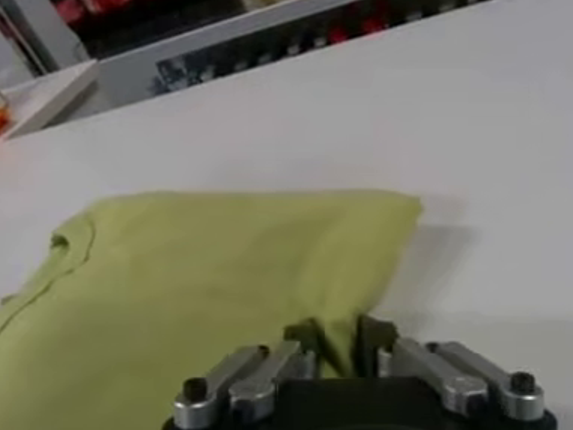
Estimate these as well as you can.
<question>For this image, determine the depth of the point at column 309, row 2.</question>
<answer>0.976 meters</answer>
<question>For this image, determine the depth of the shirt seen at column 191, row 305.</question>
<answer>0.270 meters</answer>
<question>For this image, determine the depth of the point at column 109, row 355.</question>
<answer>0.265 meters</answer>
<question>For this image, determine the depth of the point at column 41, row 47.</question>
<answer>1.924 meters</answer>
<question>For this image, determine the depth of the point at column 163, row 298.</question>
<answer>0.281 meters</answer>
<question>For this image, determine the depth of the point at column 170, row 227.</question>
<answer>0.324 meters</answer>
